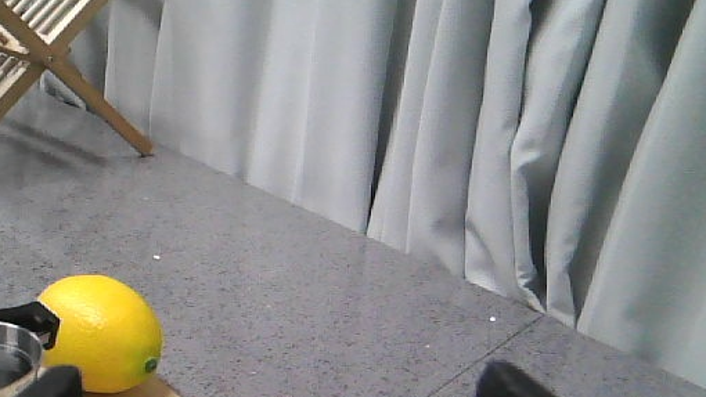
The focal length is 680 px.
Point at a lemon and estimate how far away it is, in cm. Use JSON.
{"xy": [111, 331], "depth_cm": 37.3}
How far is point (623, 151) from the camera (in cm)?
53.4
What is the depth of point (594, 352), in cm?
55.7
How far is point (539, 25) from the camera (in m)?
0.544
